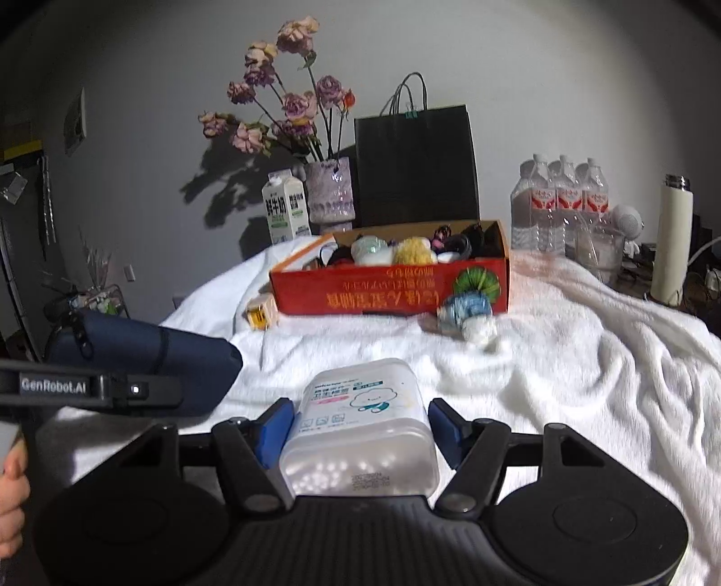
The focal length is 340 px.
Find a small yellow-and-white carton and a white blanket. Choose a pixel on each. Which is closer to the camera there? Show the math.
Small yellow-and-white carton: at (262, 316), depth ≈ 44.5 cm
White blanket: at (563, 361), depth ≈ 27.6 cm
Compare the depths: 27.6 < 44.5
Answer: white blanket
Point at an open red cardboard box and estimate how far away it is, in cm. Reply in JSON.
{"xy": [392, 289], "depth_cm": 41.1}
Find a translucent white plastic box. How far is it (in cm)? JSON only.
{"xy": [361, 433], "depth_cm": 10.1}
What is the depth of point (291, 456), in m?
0.099
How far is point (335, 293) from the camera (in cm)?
44.3
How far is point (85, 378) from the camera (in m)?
0.115
